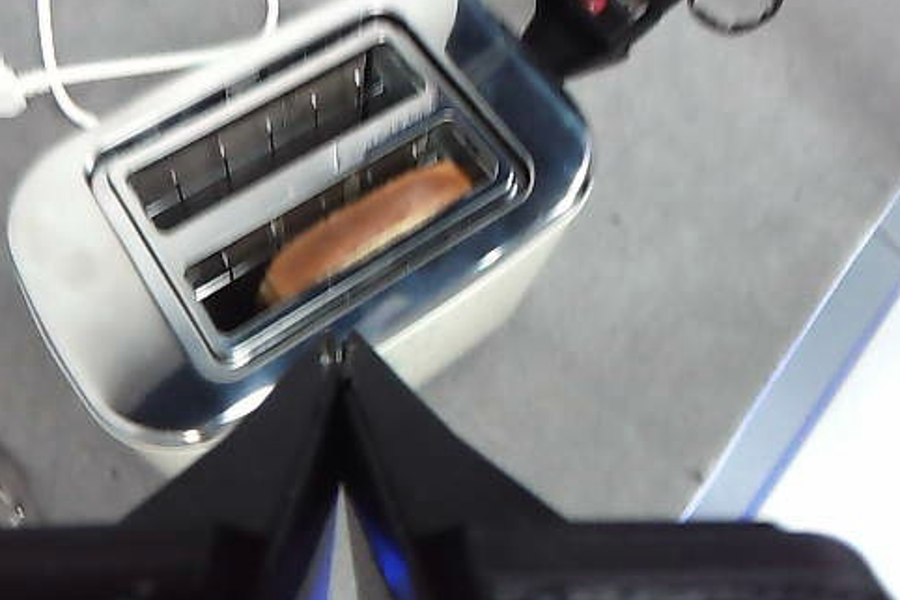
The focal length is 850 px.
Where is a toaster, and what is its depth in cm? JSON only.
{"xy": [239, 167], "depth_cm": 42.6}
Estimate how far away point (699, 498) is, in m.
0.486
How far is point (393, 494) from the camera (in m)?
0.083
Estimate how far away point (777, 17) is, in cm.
63.6
